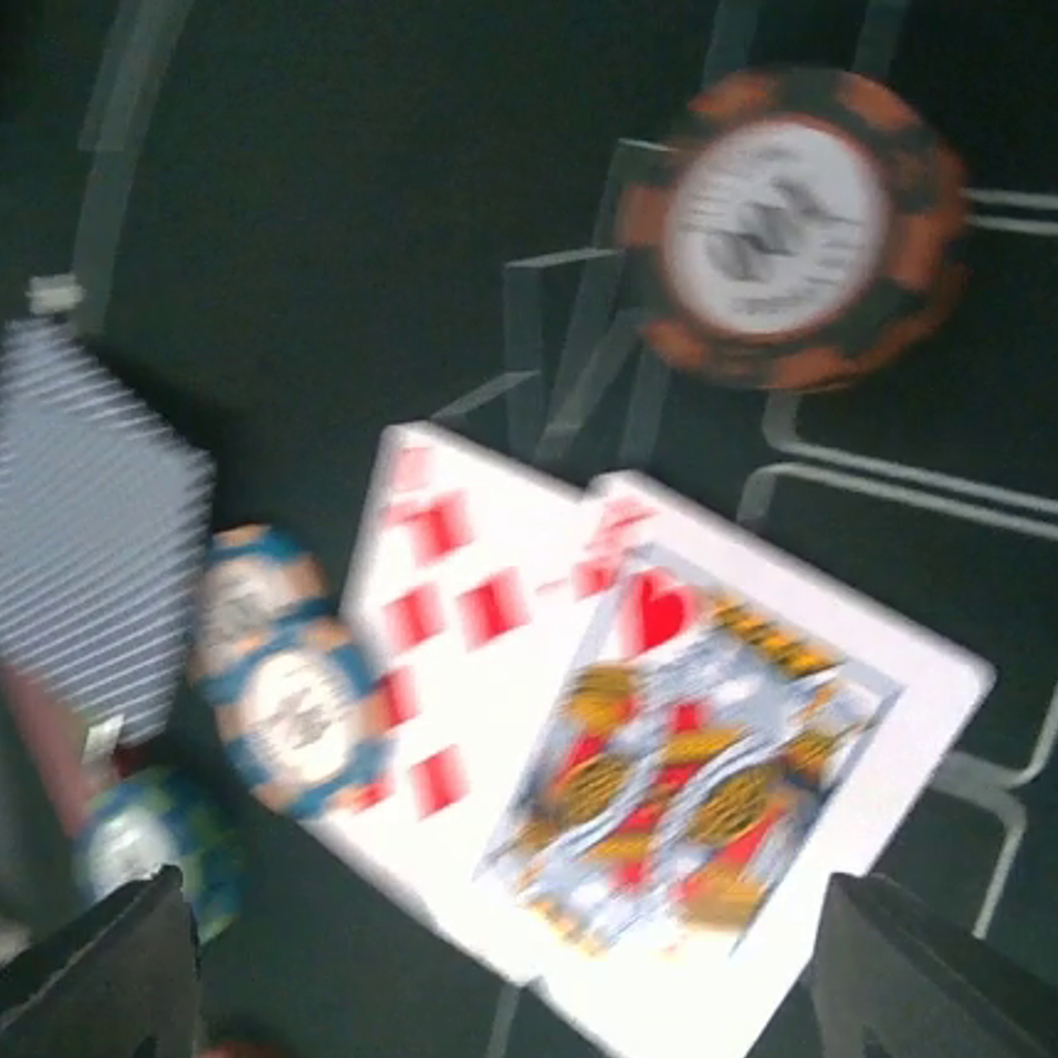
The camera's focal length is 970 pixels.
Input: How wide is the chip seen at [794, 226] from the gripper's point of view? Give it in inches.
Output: 1.7 in
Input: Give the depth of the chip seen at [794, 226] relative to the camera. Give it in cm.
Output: 12.1 cm
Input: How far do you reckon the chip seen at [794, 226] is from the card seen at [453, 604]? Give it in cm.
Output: 8.4 cm
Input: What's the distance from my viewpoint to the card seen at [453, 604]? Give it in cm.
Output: 17.3 cm
